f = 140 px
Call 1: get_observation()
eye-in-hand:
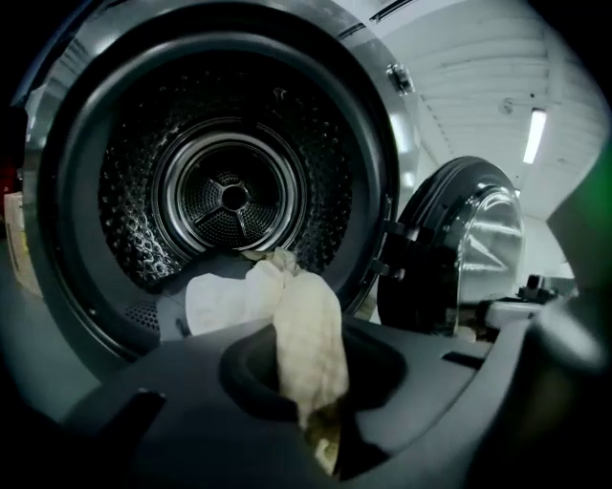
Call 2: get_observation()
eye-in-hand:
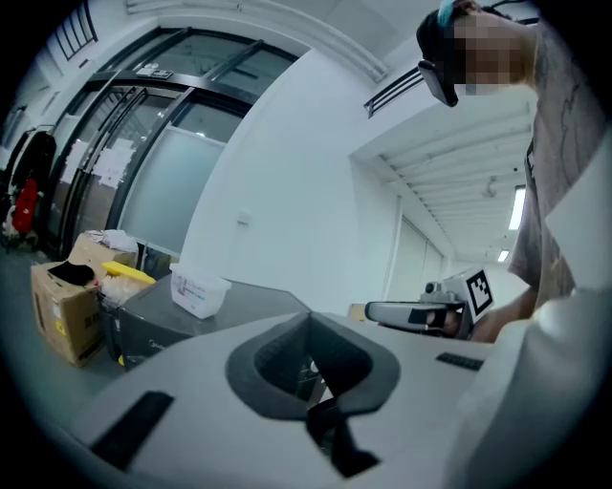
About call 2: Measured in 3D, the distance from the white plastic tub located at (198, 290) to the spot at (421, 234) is 3820 mm.
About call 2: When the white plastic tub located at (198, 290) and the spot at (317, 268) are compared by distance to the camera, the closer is the white plastic tub located at (198, 290).
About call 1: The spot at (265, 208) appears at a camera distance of 578 mm.
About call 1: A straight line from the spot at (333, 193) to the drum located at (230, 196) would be 380 mm long.
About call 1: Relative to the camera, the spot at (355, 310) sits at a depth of 243 mm.
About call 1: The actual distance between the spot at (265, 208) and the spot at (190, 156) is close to 347 mm.
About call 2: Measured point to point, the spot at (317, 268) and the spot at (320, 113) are 1777 mm apart.
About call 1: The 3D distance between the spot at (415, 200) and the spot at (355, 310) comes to 213 mm.
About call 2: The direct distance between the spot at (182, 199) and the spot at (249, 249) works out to 879 mm.
